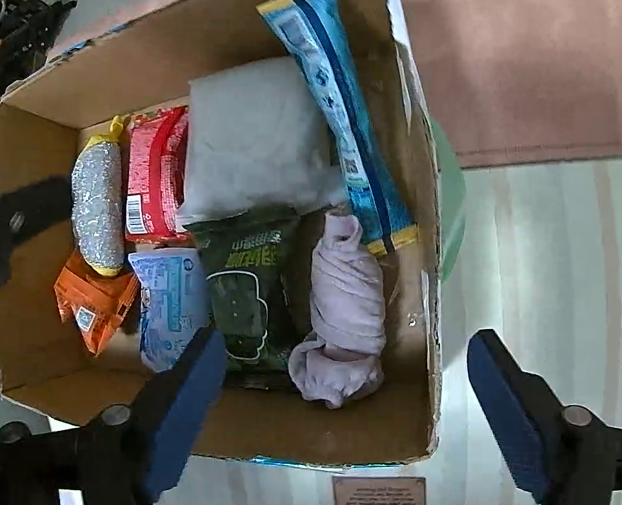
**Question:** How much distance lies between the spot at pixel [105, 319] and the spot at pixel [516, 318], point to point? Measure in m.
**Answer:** 0.315m

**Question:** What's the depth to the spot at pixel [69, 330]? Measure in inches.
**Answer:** 13.2in

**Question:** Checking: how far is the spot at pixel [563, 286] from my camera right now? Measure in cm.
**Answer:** 23.9cm

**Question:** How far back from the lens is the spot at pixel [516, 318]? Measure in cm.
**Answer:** 24.8cm

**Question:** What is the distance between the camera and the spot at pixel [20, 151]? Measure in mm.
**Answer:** 288mm

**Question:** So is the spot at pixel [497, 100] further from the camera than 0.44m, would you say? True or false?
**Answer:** False

